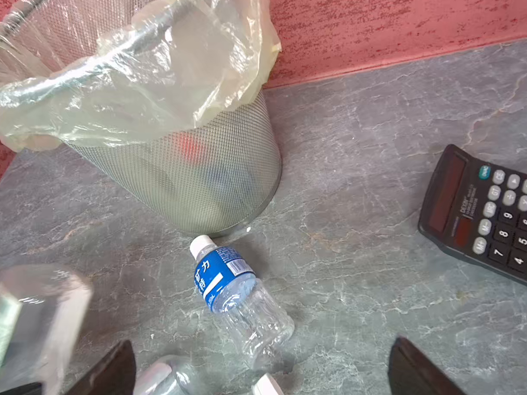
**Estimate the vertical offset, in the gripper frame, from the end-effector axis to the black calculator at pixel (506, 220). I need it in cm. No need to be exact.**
Move 8 cm down.

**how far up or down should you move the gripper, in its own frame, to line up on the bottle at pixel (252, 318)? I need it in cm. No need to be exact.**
The gripper should go 20 cm down.

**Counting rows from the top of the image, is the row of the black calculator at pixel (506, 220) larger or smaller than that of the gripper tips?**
The row number is smaller for the black calculator at pixel (506, 220).

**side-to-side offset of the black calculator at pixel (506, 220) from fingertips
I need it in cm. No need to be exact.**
Estimate: 26 cm to the right.

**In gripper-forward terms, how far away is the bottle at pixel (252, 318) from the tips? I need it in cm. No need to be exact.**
I'd say 19 cm.

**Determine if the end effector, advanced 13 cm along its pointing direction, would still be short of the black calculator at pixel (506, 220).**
Yes

